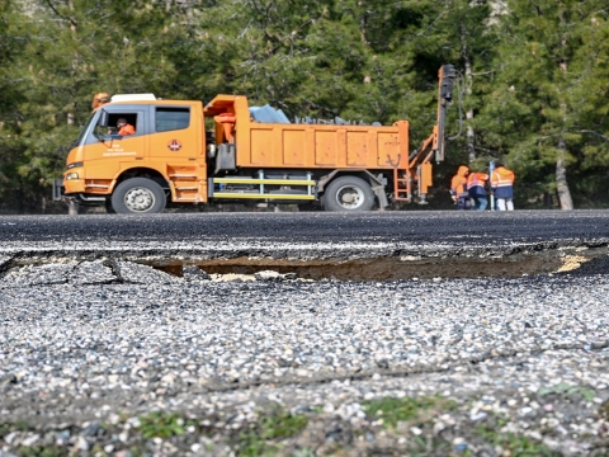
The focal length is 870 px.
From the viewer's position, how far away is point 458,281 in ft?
16.8

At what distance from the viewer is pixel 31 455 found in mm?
2069

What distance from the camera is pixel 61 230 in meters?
7.69

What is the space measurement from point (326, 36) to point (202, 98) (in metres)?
3.96

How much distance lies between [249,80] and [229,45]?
1.19m

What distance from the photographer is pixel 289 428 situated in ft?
7.18

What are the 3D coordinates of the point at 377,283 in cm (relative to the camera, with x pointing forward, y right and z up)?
(494, 42, -31)

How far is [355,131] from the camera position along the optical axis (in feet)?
54.5

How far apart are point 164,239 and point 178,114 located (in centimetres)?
895

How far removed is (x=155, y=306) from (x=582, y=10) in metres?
23.2

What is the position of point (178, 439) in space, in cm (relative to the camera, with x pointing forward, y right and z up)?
(213, -31, -52)

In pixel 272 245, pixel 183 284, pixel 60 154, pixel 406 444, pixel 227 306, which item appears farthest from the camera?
pixel 60 154

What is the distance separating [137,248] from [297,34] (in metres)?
20.4

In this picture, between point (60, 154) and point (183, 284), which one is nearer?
point (183, 284)

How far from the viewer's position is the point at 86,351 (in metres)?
2.98

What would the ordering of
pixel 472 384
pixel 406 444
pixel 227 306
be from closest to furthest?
pixel 406 444 < pixel 472 384 < pixel 227 306

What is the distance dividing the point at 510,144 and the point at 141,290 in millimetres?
21154

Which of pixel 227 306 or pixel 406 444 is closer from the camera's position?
pixel 406 444

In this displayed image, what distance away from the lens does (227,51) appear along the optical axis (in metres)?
23.8

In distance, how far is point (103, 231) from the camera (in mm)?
7559

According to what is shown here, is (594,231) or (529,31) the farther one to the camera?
(529,31)

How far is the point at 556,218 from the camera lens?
9.82 metres

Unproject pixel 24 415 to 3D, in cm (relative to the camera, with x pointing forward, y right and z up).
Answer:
(229, -74, -49)
